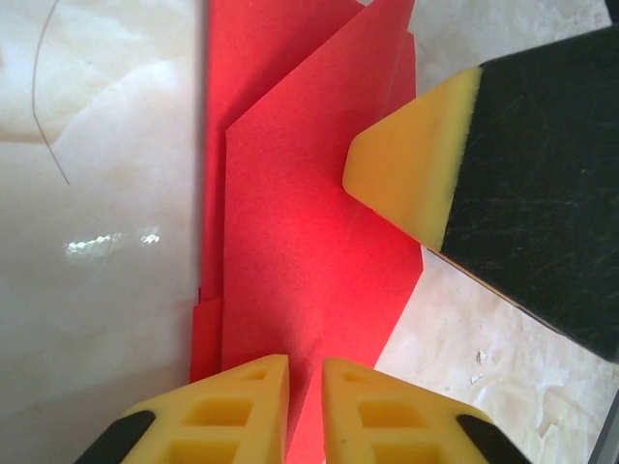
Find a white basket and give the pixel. I can't see the white basket here.
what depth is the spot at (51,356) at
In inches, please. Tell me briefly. The distance from the camera to the spot at (51,356) is 2.9 in.
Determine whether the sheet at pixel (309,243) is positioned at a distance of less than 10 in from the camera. Yes.
